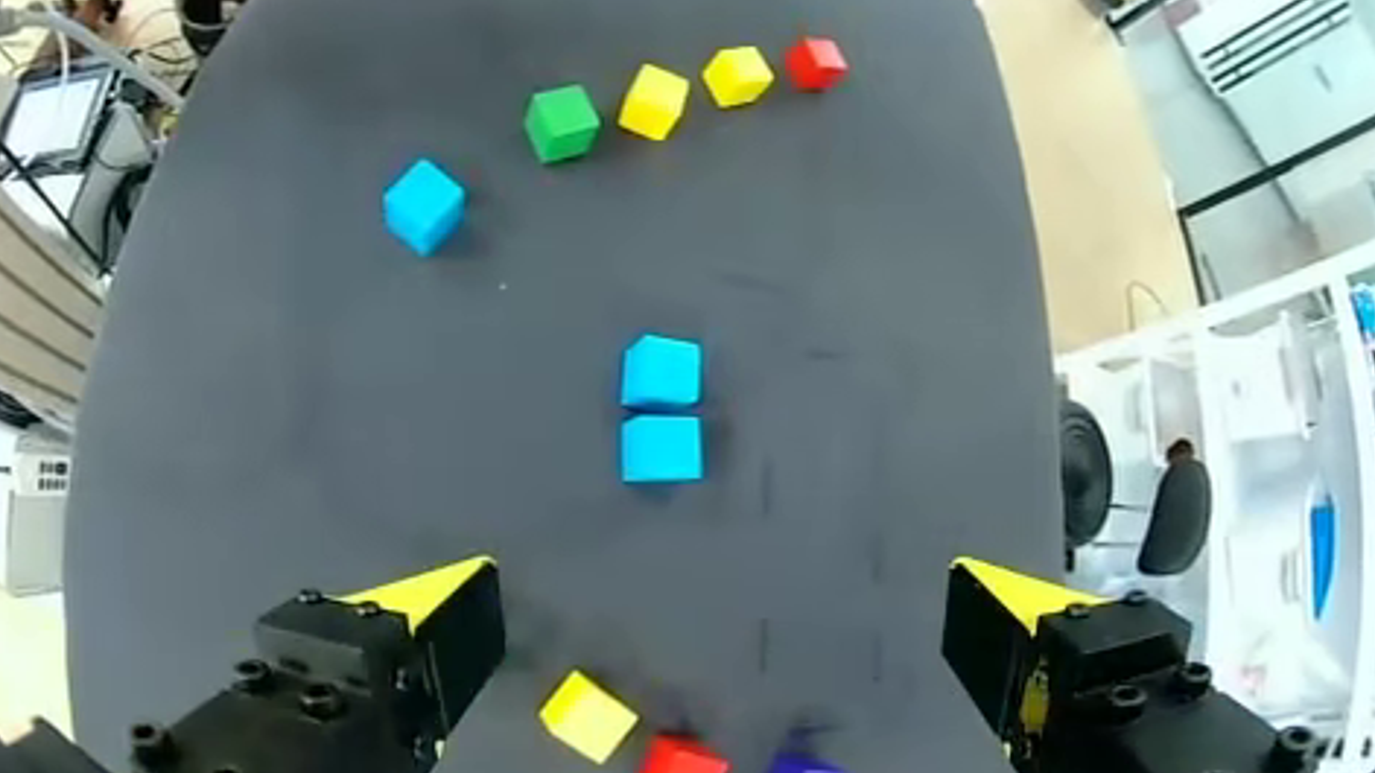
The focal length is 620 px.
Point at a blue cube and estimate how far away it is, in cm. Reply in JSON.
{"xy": [658, 444], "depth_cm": 28.8}
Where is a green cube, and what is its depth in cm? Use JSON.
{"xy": [561, 118], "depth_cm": 30.7}
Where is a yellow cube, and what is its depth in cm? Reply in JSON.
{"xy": [582, 716], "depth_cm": 23.3}
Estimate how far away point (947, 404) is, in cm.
42.9
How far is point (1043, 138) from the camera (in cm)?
221.4
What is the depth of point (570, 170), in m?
0.334
